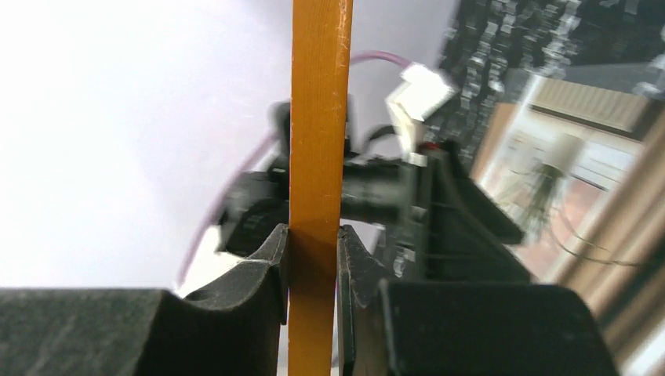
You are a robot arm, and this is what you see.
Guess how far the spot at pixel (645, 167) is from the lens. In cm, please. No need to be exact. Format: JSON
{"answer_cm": 36}
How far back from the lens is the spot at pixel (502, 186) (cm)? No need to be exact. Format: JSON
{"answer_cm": 52}
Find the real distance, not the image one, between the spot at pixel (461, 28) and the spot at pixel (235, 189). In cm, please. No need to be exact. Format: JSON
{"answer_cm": 58}
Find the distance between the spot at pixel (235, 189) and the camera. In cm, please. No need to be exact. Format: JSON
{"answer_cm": 33}
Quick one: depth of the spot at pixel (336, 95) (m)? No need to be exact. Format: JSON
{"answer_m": 0.12}
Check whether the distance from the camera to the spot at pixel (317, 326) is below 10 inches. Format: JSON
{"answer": true}
